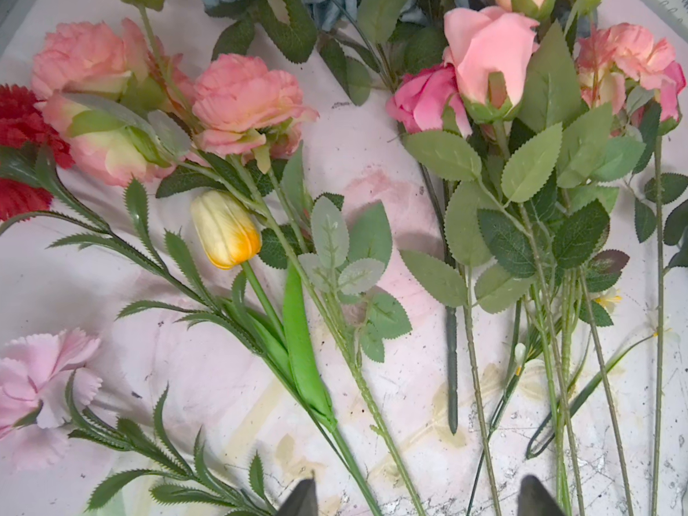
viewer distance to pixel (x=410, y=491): 265 millimeters.
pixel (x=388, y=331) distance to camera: 279 millimeters.
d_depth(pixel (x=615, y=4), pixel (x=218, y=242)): 106 millimeters.
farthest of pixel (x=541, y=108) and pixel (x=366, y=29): Pixel (x=366, y=29).
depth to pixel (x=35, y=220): 259 millimeters.
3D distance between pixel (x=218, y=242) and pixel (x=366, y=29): 168 millimeters.
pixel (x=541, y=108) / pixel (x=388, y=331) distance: 176 millimeters.
